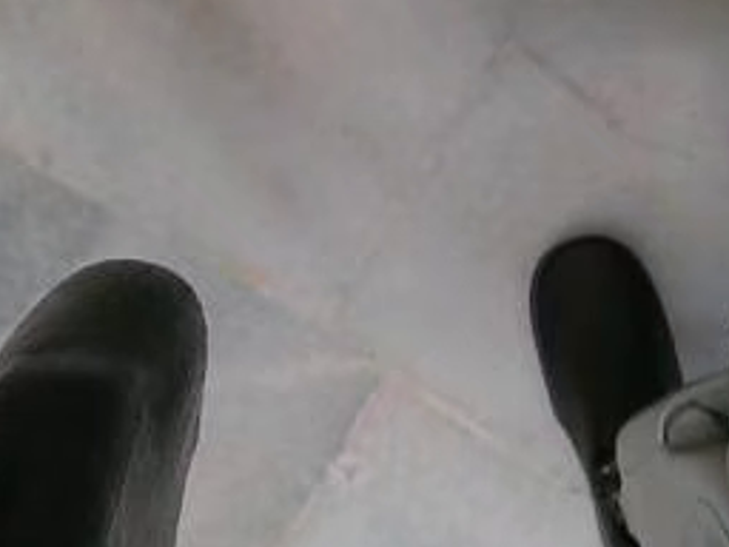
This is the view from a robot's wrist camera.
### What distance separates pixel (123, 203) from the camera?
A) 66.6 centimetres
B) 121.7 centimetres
A

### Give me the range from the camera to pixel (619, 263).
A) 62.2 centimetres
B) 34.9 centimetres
A

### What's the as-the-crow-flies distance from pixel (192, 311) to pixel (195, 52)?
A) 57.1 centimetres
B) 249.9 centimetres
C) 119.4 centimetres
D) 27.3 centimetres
A

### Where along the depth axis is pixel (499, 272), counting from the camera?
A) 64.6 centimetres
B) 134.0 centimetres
A

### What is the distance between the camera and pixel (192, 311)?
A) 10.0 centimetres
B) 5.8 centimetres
A

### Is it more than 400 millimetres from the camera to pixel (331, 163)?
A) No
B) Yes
B

